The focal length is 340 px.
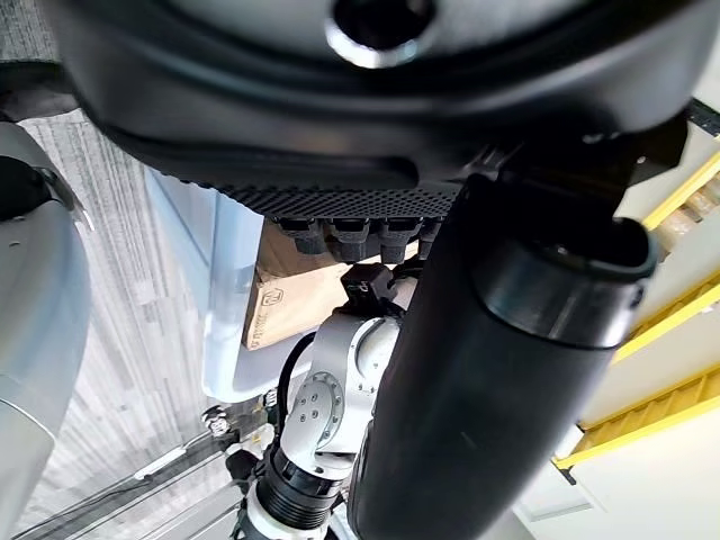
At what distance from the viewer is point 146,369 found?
1.172 metres

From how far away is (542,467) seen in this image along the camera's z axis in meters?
0.065

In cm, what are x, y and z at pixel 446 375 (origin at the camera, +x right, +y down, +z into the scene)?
(1.3, 1.7, 6.1)

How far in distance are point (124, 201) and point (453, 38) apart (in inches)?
32.69

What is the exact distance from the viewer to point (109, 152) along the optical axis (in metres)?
0.592

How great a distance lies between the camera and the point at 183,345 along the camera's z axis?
1208mm

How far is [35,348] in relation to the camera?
0.498 ft

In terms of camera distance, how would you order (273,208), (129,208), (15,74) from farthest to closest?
(129,208) > (15,74) > (273,208)

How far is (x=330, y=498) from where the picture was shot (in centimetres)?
25.3

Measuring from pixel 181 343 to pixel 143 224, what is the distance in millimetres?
589

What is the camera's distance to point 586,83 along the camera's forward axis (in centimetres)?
4.1

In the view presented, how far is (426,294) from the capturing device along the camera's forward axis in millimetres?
65

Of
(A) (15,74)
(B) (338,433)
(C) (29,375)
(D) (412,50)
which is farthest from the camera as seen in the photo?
(A) (15,74)

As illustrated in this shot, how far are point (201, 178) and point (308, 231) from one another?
0.158ft

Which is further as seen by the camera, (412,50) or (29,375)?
(29,375)

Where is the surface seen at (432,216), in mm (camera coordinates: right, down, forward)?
(15, -18, 91)

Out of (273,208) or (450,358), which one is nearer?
(450,358)

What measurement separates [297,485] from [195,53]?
0.273m

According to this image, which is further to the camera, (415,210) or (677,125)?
(415,210)

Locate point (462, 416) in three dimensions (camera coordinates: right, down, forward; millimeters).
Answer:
(16, 25, 63)

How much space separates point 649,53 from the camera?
0.039 metres

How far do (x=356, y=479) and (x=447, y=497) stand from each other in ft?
0.119

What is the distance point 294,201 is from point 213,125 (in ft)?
0.103
